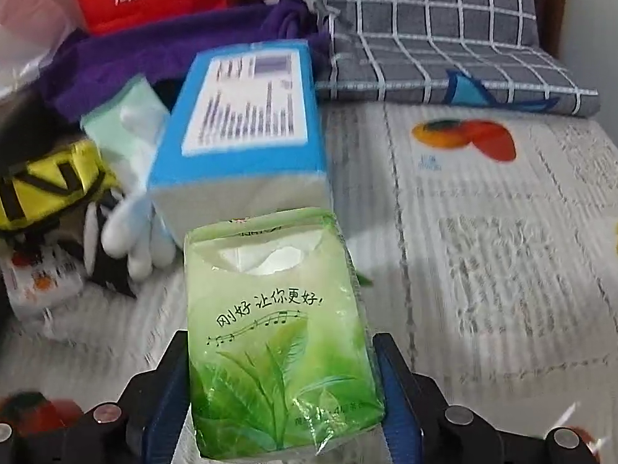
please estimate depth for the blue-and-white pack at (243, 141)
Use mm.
The camera is 184 mm from the blue-and-white pack at (243, 141).
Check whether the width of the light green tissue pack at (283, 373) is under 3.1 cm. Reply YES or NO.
NO
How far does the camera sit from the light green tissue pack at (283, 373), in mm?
That's 98 mm.
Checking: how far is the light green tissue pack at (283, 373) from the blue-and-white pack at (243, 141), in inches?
4.8 in
